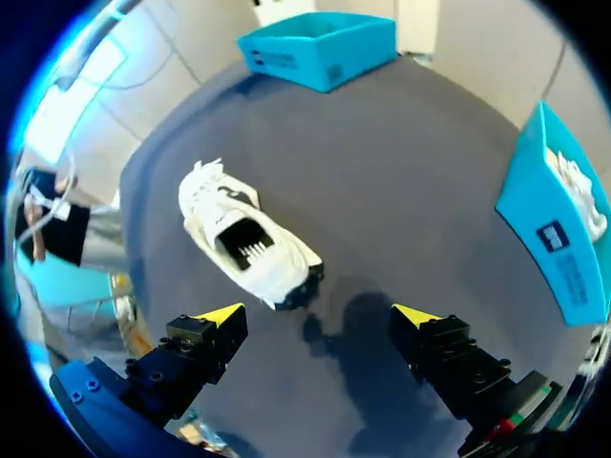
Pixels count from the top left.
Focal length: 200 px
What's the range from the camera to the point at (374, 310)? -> Approximately 23.4 cm.
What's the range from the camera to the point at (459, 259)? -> Approximately 23.1 cm.
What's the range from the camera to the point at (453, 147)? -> Approximately 28.1 cm.
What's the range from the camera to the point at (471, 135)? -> Approximately 28.3 cm.
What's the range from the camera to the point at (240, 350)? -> Approximately 24.3 cm.
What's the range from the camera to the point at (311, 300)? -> Approximately 25.1 cm.
